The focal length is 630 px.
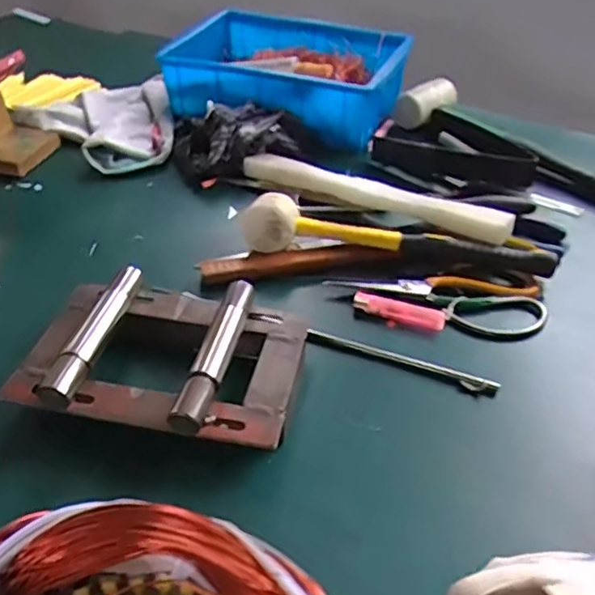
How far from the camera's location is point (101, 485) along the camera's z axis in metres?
0.417

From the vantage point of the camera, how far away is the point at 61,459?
424 mm

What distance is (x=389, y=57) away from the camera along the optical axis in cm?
88.7

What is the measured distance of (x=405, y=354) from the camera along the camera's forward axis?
1.637 ft

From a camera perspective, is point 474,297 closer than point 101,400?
No

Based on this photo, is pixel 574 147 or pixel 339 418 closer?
pixel 339 418

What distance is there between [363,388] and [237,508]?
0.133 metres

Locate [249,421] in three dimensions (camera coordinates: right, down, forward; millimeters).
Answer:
(-32, 82, 416)

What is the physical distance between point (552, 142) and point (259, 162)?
1.460 ft

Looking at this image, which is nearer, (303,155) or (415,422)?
(415,422)

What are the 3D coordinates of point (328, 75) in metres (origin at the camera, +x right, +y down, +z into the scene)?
(0.037, -0.266, 0.750)

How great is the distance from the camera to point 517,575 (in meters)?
0.201

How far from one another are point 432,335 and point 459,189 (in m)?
0.256

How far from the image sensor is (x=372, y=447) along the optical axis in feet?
1.431

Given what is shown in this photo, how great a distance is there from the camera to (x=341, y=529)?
1.292 ft

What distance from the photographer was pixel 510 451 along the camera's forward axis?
444 millimetres

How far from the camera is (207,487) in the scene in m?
0.416

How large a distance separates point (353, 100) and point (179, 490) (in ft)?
1.658

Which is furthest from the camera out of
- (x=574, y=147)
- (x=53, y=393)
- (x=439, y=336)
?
(x=574, y=147)

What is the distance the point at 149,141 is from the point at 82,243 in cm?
19.3

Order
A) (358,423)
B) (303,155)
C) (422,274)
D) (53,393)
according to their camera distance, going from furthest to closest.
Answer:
(303,155) > (422,274) > (358,423) > (53,393)

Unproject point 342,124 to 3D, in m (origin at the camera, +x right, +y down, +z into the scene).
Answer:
(0.055, -0.210, 0.761)

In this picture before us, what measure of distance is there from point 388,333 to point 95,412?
0.242 meters
